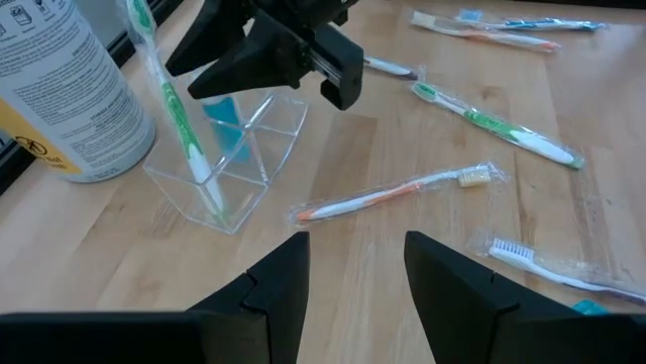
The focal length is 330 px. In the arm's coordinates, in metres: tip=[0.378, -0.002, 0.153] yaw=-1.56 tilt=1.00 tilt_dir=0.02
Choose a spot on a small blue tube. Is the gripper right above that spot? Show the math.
Small blue tube: at (224, 120)
Going straight down, the gripper lands at: (343, 343)
Gap right in the picture ≈ -0.099 m
Gap up in the picture ≈ 0.163 m
Picture right, in the arm's axes = (cos(yaw), sin(yaw)) = (cos(-1.56), sin(-1.56)) = (0.011, -1.000)
Picture up, in the arm's axes = (-sin(yaw), cos(yaw)) = (1.000, 0.011)
Move = gap right · picture right + gap up · picture up = -0.099 · (0.011, -1.000) + 0.163 · (1.000, 0.011) = (0.162, 0.101) m
New position = tip + move = (0.378, -0.002) + (0.162, 0.101) = (0.540, 0.099) m
Distance to move = √(0.162² + 0.101²) = 0.191 m
Lined up (within 0.02 m)? 0.191 ≥ 0.02, so no
